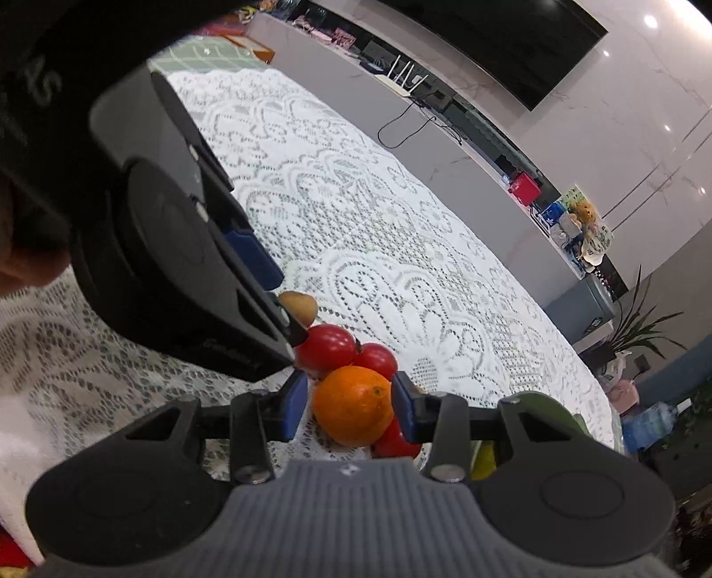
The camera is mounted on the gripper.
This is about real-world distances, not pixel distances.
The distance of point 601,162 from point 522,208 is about 0.588 meters.
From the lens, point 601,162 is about 1.290 meters away.
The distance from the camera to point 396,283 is 0.301 meters.
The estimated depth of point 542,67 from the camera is 1.133 meters.
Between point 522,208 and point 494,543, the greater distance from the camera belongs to point 522,208.
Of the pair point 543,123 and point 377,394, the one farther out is point 543,123.
